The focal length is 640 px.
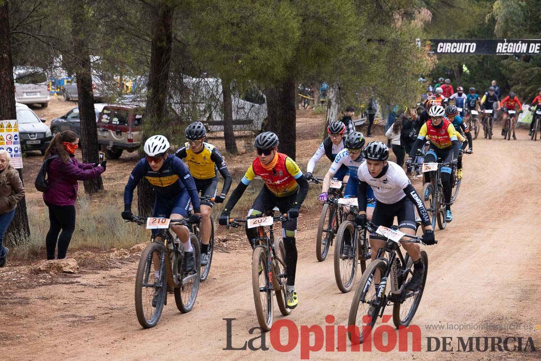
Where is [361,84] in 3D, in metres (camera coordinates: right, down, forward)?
(2.27, -2.39, 15.93)

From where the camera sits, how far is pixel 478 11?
846 inches

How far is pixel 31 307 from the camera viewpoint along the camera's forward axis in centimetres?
780

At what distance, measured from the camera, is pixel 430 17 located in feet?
74.9

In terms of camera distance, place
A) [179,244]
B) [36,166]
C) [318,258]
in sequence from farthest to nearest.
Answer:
[36,166]
[318,258]
[179,244]

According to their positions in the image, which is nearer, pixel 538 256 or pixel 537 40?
pixel 538 256

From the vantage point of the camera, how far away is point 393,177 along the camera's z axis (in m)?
7.03

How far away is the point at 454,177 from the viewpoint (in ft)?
46.5

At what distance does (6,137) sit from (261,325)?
6.19 metres

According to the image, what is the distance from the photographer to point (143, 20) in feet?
48.2

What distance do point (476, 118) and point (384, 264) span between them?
22.9m

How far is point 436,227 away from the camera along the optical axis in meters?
13.0

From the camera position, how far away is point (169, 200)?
7.95 m

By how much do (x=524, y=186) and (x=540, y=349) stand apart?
476 inches

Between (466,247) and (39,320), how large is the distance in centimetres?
736

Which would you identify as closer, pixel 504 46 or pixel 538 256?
pixel 538 256

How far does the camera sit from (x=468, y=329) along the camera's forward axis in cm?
713

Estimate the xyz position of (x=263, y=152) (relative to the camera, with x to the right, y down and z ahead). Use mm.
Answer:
(-76, -328, 7422)

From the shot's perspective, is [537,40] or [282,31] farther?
[537,40]

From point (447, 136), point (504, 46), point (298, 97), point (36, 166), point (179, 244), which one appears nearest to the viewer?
point (179, 244)

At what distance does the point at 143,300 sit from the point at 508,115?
23362 mm

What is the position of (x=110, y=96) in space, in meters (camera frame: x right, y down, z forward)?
(-3.25, -1.70, 13.00)

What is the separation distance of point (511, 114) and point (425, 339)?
72.4ft
